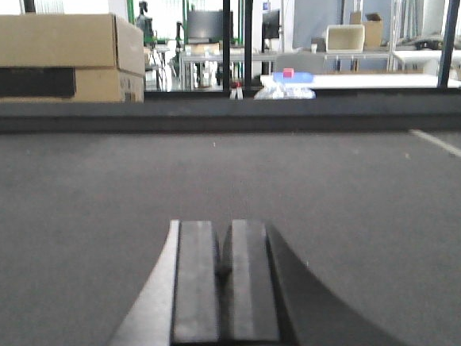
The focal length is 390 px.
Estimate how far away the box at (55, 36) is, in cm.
95.2
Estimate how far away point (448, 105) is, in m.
0.952
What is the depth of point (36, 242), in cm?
48.4
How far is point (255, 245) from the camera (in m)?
0.104
